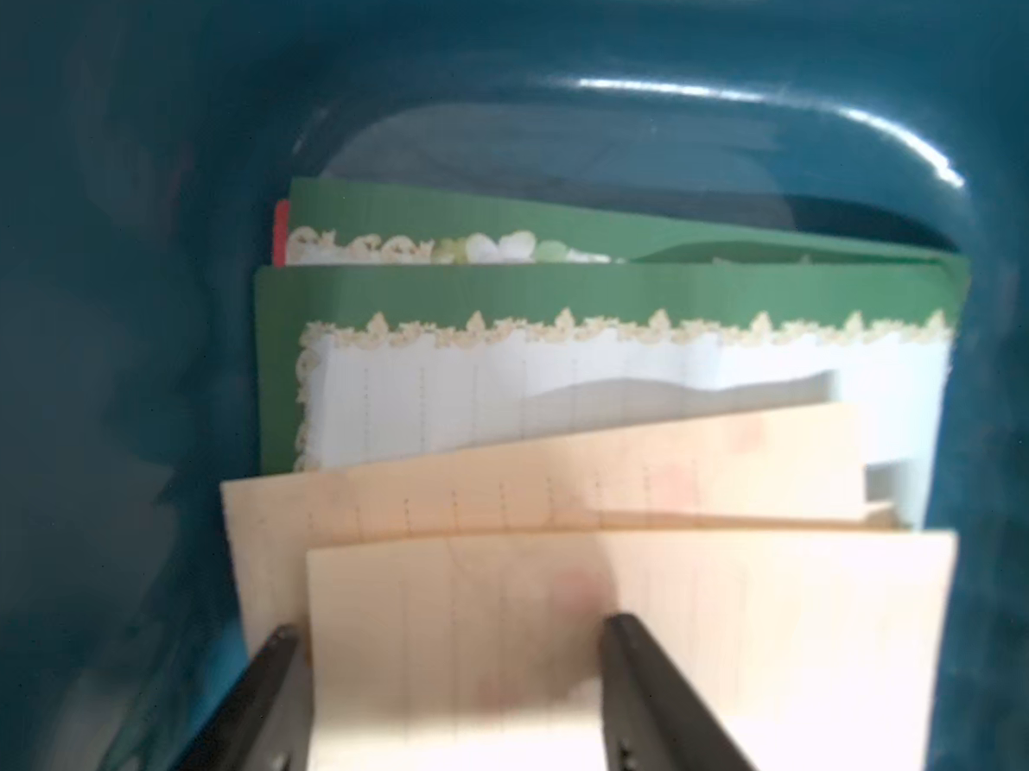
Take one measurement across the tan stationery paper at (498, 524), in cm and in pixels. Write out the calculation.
Actual span ≈ 10.3 cm
Edges: (234, 567), (863, 465)
Apparent span = √((863 − 234)² + (567 − 465)²) = 637 px
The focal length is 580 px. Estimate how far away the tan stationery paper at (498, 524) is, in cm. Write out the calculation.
Depth = focal length × actual span / apparent span = 580 × 10.3 / 637 = 9.4 cm
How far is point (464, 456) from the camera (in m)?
0.092
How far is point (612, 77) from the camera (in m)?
0.099
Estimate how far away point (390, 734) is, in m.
0.091
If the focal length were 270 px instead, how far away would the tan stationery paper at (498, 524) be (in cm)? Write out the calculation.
Depth = focal length × actual span / apparent span = 270 × 10.3 / 637 = 4.4 cm
